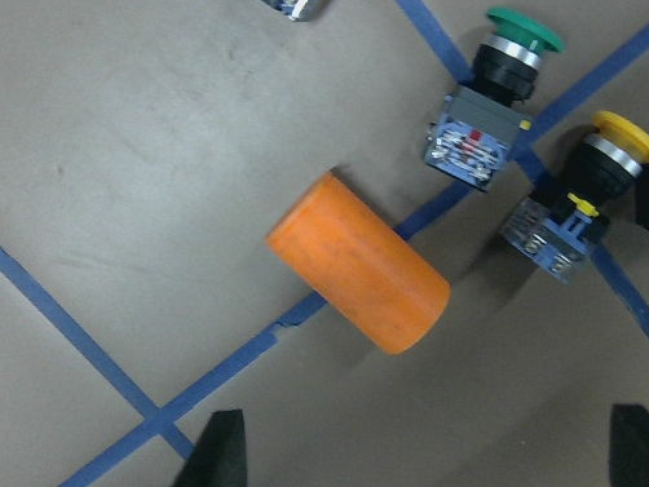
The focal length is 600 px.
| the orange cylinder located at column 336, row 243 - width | 1.7 inches. |
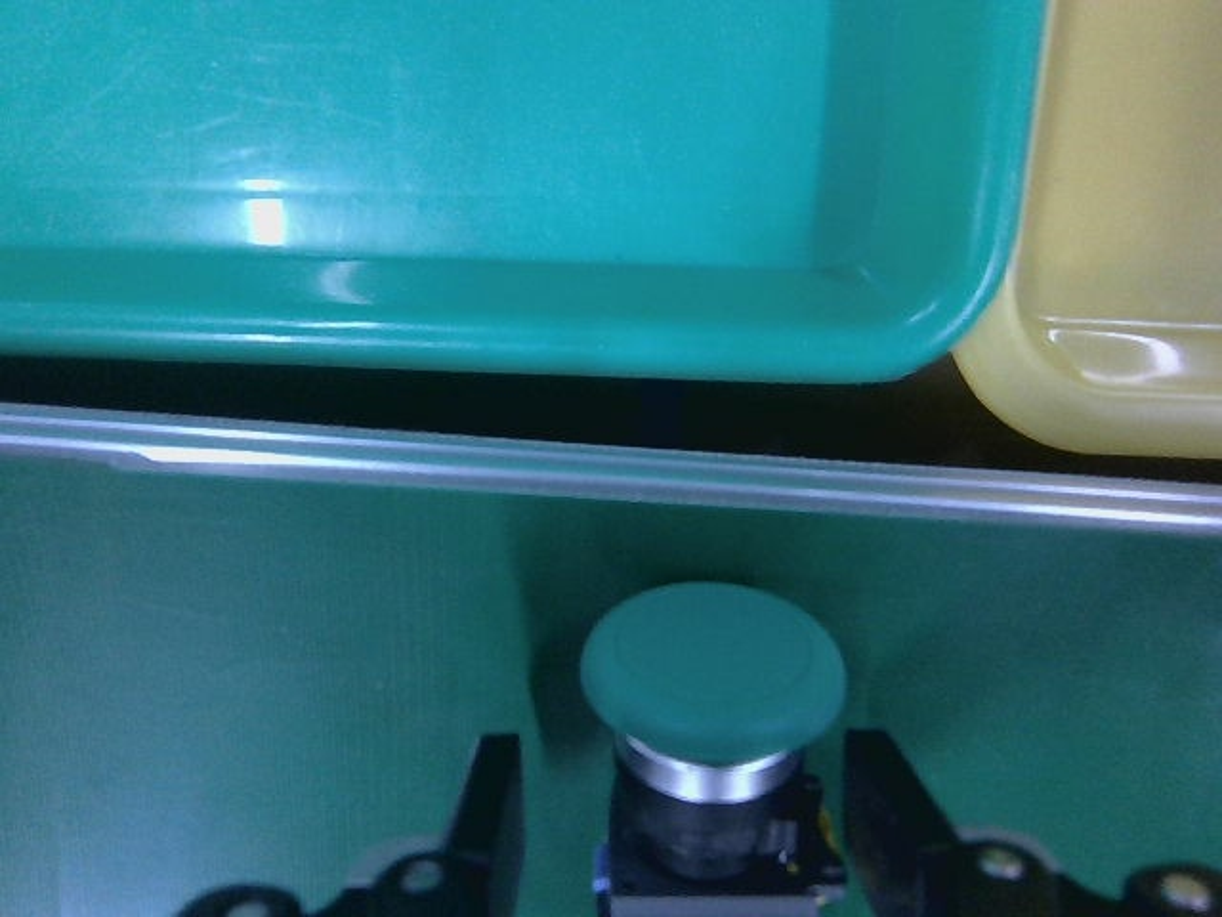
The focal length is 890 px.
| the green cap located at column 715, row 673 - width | 1.6 inches. |
